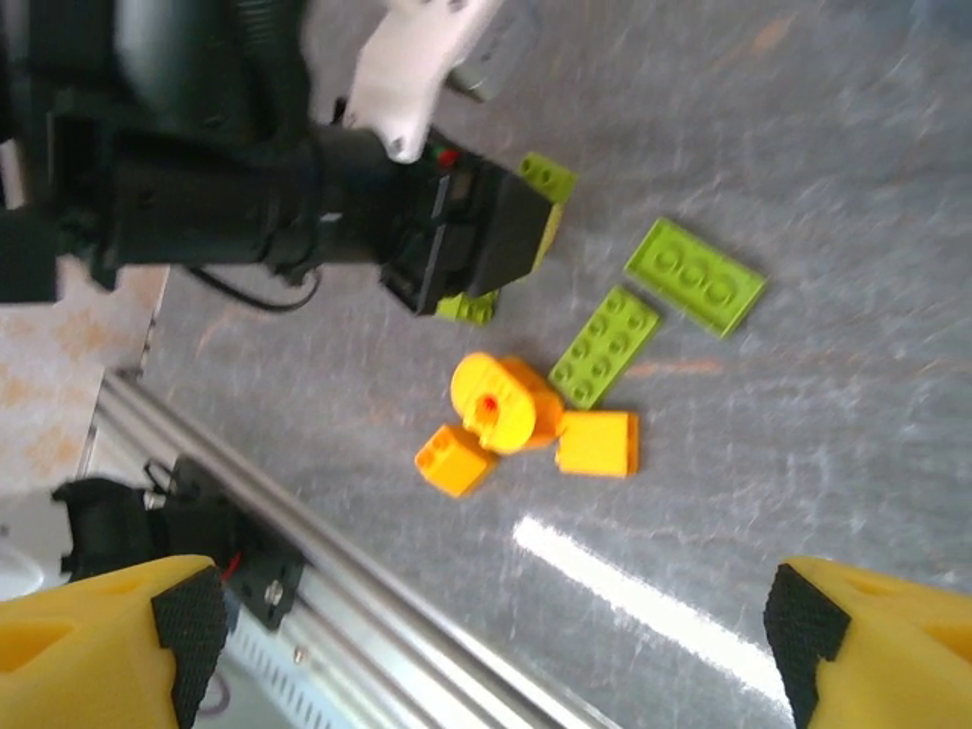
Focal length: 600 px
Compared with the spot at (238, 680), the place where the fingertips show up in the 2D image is higher.
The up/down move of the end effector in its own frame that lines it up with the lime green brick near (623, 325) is 49 millimeters down.
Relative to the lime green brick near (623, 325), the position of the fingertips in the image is lower.
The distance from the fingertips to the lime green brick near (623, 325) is 238 millimeters.
